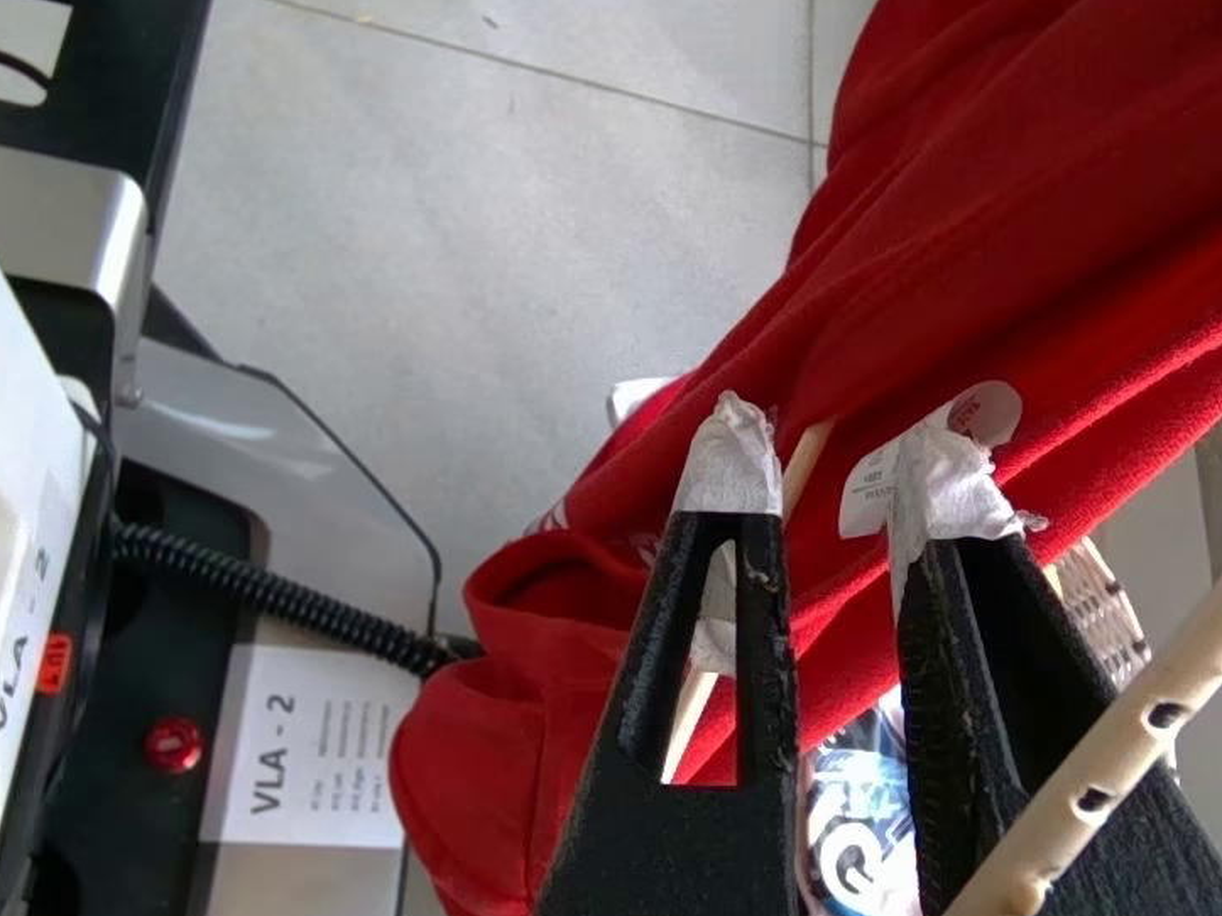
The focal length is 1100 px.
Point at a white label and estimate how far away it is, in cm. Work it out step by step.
Pixel: (305, 737)
Edges: (303, 843), (320, 650)
Span in the image = √((320 − 303)² + (843 − 650)²) = 194 px
Real span ≈ 10.1 cm
Distance = focal length × real span ÷ span in the image = 1100 × 10.1 ÷ 194 = 57.3 cm
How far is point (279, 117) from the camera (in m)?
1.00
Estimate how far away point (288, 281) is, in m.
0.94
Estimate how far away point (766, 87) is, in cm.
119.2
